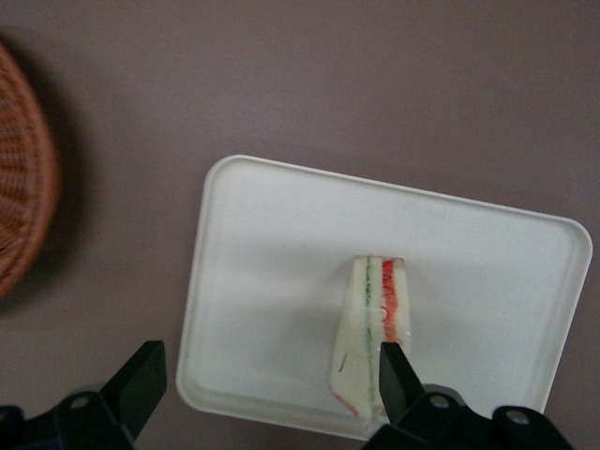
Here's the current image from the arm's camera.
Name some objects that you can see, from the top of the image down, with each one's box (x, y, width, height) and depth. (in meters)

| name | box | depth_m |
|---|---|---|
| brown wicker basket | [0, 44, 59, 255] | 0.303 |
| white plastic tray | [177, 156, 415, 283] | 0.360 |

